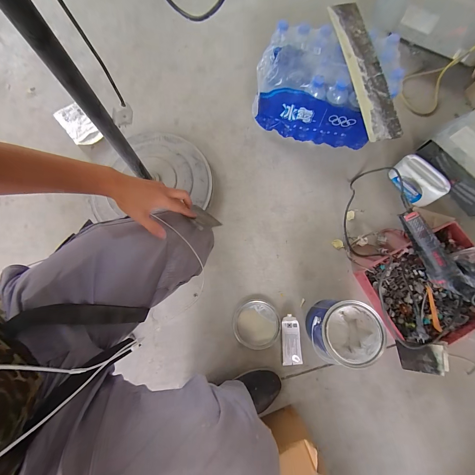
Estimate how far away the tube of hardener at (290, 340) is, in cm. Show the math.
Edges: (290, 314), (292, 365)
Actual size ≈ 15.0 cm
Apparent size = √((292 - 290)² + (365 - 314)²) = 51 px
Focal length ≈ 240 px
Distance from the camera = focal length × actual size / apparent size = 240 × 15.0 / 51 = 70.6 cm
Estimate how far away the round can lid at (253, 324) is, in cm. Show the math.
Edges: (256, 298), (256, 350)
Actual size ≈ 15.4 cm
Apparent size = 350 - 298 = 52 px
Distance from the camera = focal length × actual size / apparent size = 240 × 15.4 / 52 = 71.1 cm
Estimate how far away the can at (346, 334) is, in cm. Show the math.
Edges: (306, 333), (386, 333)
Actual size ≈ 21.1 cm
Apparent size = 386 - 306 = 80 px
Distance from the camera = focal length × actual size / apparent size = 240 × 21.1 / 80 = 63.3 cm
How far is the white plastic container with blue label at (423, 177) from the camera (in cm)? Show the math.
Edges: (400, 159), (437, 200)
Actual size ≈ 17.7 cm
Apparent size = √((437 - 400)² + (200 - 159)²) = 55 px
Distance from the camera = focal length × actual size / apparent size = 240 × 17.7 / 55 = 77.2 cm
